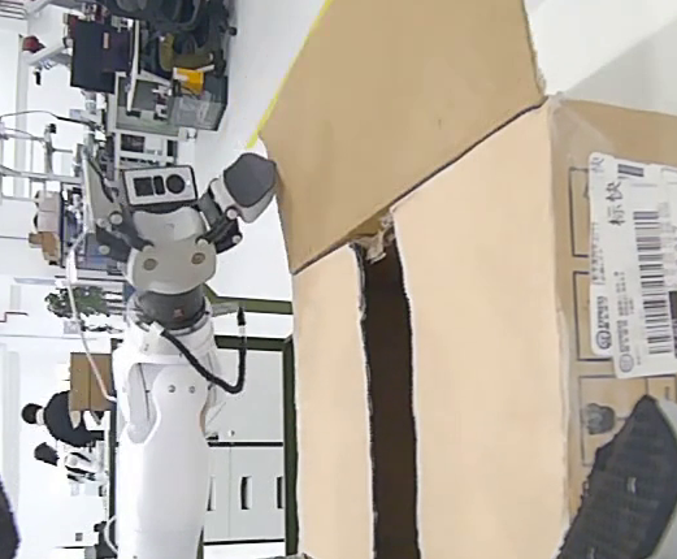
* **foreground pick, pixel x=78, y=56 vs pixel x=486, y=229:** pixel x=486, y=229
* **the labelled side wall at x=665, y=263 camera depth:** 249 mm
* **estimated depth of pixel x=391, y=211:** 357 mm
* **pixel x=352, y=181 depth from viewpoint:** 395 mm
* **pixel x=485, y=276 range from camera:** 276 mm
